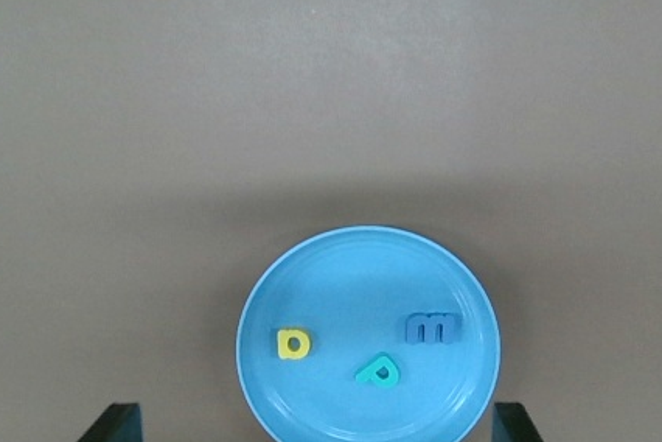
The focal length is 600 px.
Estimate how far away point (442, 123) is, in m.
0.45
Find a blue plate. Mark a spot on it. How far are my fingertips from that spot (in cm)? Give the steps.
Where the fingertips would meet: pixel (318, 417), depth ≈ 16.4 cm
Blue plate: pixel (370, 333), depth ≈ 46.9 cm
Forward = object depth − fingertip depth = 46.9 − 16.4 = 30.5 cm
Right of the fingertips ≈ 2.2 cm
Down from the fingertips ≈ 5.0 cm
Straight-line distance = √(forward² + right² + down²) = √(30.5² + 2.2² + 5.0²) = 31.0 cm
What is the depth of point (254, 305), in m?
0.45
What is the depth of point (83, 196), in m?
0.46
